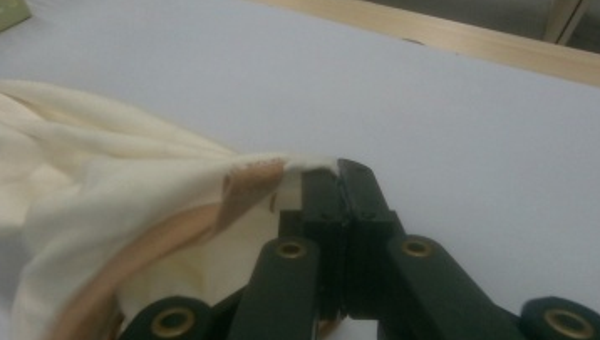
Give me the range from the camera to the point at (x=599, y=218).

Roughly 8.5 inches from the viewpoint.

What is the depth value of the point at (x=532, y=216)?

The depth is 8.6 inches.

Farther one, the point at (x=565, y=178) or the point at (x=196, y=56)?

The farther one is the point at (x=196, y=56).

Tell me the distance from the viewpoint to the point at (x=535, y=20).

The camera is 64.7 inches from the point at (x=535, y=20).

Say how far the point at (x=93, y=89) is from the point at (x=327, y=270).

Around 12.1 inches.

Report the depth value at the point at (x=327, y=270).

It's about 3.1 inches away.

Guess how far the point at (x=93, y=89) is from the lens.

Somewhere near 12.2 inches.

How far off is the point at (x=196, y=56) from the point at (x=535, y=20)?

Best guess: 72.8 inches.

